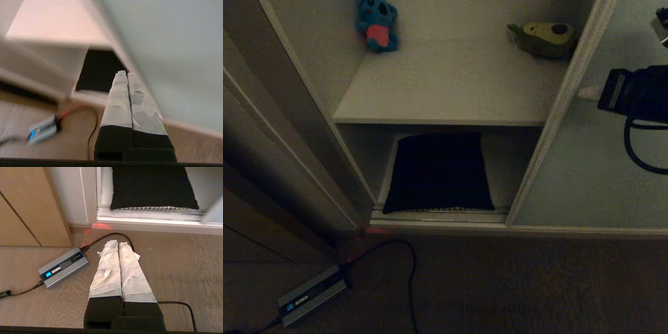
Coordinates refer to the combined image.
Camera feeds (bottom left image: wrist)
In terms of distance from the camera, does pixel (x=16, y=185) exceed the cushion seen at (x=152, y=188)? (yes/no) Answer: No.
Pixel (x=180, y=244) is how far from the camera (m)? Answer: Roughly 0.844 m from the viewpoint.
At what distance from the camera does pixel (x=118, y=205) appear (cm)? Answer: Pixel (x=118, y=205) sits about 75.6 cm away.
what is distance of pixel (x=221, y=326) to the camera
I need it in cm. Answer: I'd estimate 67.7 cm.
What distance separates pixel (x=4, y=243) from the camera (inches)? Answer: Roughly 28.5 in.
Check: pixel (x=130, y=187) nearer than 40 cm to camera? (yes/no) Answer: No.
